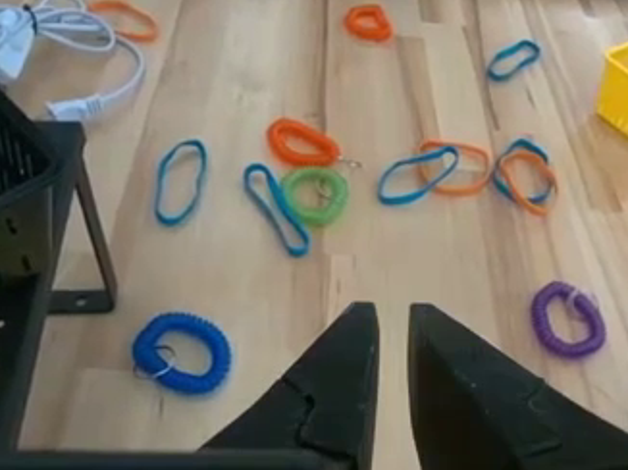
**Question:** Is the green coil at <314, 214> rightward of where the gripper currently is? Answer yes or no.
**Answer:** No

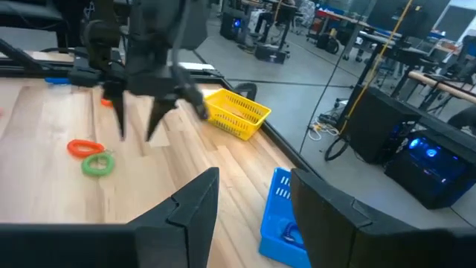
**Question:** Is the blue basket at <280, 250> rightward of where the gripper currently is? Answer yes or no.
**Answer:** Yes

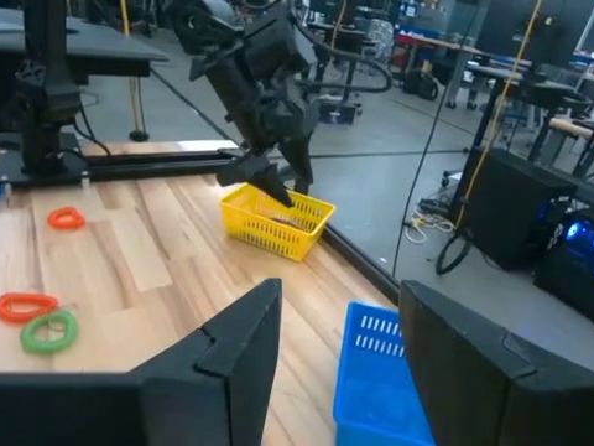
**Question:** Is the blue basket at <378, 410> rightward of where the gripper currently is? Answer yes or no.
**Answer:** Yes

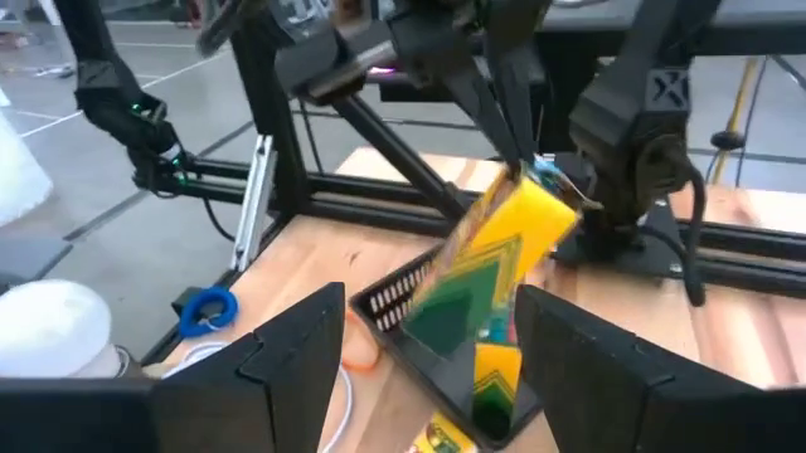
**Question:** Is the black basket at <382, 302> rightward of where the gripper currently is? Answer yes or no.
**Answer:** No

